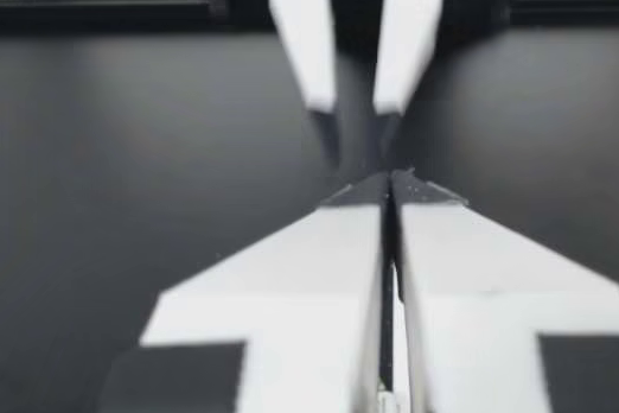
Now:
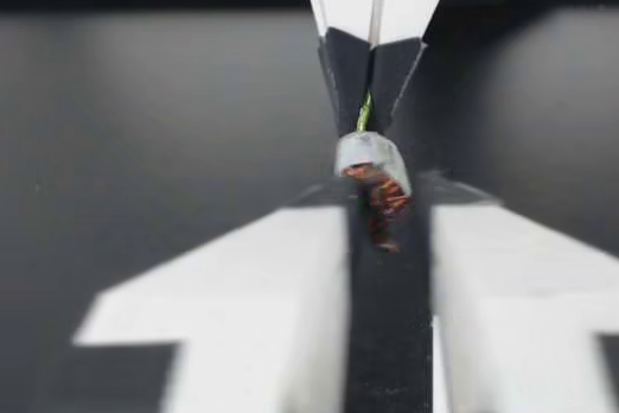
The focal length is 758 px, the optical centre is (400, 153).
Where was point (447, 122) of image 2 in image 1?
[411, 120]
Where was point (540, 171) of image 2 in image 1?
[489, 156]
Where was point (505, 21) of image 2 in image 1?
[461, 40]
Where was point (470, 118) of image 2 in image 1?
[431, 116]
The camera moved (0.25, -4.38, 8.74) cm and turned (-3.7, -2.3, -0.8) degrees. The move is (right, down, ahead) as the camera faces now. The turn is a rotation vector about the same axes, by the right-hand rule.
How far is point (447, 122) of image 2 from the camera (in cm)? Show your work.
In image 1: (411, 120)
Lens distortion: small
Without the rotation = (411, 120) rotated by (3.7, 2.3, 0.8) degrees = (442, 71)
Shift in y = 71 - 122 = -51 px
Pixels from centre = 71 - 153 = -82 px
Depth = (focal length * move down - pixels from centre * move ahead) / shift = (758 * (-4.38) - (-82) * 8.74) / (-51) = (-3320.04 - (-716.68)) / (-51) = -2603.36 / (-51) = 51.0 cm
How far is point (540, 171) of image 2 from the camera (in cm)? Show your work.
In image 1: (489, 156)
Lens distortion: small
Without the rotation = (489, 156) rotated by (3.7, 2.3, 0.8) degrees = (520, 108)
Shift in y = 108 - 171 = -63 px
Pixels from centre = 108 - 153 = -45 px
Depth = (focal length * move down - pixels from centre * move ahead) / shift = (758 * (-4.38) - (-45) * 8.74) / (-63) = (-3320.04 - (-393.3)) / (-63) = -2926.74 / (-63) = 46.5 cm
